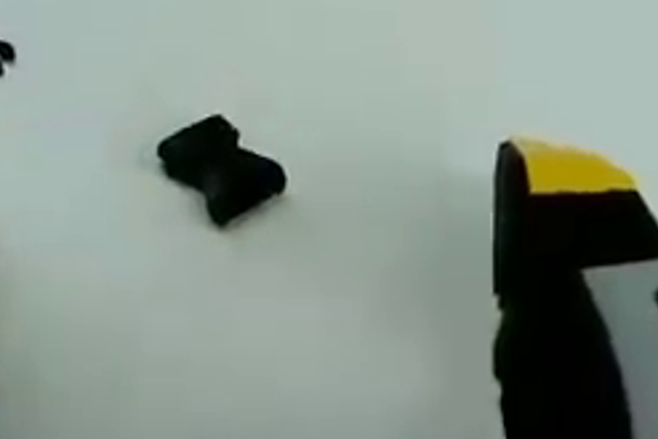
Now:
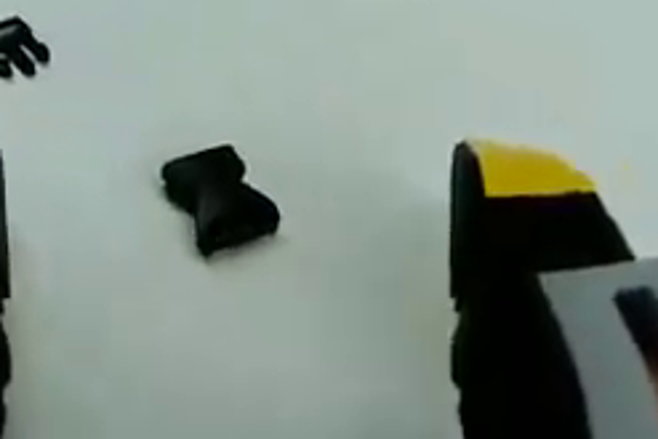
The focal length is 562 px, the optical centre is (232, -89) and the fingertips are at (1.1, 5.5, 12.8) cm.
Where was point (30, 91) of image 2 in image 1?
[0, 90]
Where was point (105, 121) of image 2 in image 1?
[85, 109]
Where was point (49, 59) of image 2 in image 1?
[14, 57]
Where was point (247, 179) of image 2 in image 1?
[243, 144]
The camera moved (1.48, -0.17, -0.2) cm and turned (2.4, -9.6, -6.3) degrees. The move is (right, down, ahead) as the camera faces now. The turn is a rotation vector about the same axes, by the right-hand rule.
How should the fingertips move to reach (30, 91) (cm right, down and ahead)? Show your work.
Match in image 1: (0, 90)
Lens distortion: too large to triangulate
Estimated depth ≈ 16.7 cm
Right of the camera ≈ -6.5 cm
Down from the camera ≈ 5.8 cm
From the fingertips = (right, down, depth) - fingertips = (-6.5, 5.8, 16.7) - (1.1, 5.5, 12.8) = (-7.6, 0.3, 3.9) cm
Between the fingers? no
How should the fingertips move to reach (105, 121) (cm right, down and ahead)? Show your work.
Match in image 1: (85, 109)
Lens distortion: large, but it has little effect on this depth
Corrected for the turn = (85, 109) rotated by (-2.4, 9.6, 6.3) degrees = (159, 117)
Disparity in x = 159 - 105 = 54 px
Pixels from centre = 159 - 232 = -73 px
Depth = (focal length * move right - pixels from centre * move ahead) / disparity = (562 * 1.48 - (-73) * (-0.2)) / 54 = (831.76 - 14.6) / 54 = 817.16 / 54 = 15.1 cm
Right of the camera ≈ -3.7 cm
Down from the camera ≈ 6.0 cm
From the fingertips = (right, down, depth) - fingertips = (-3.7, 6.0, 15.1) - (1.1, 5.5, 12.8) = (-4.8, 0.5, 2.3) cm
Between the fingers? no
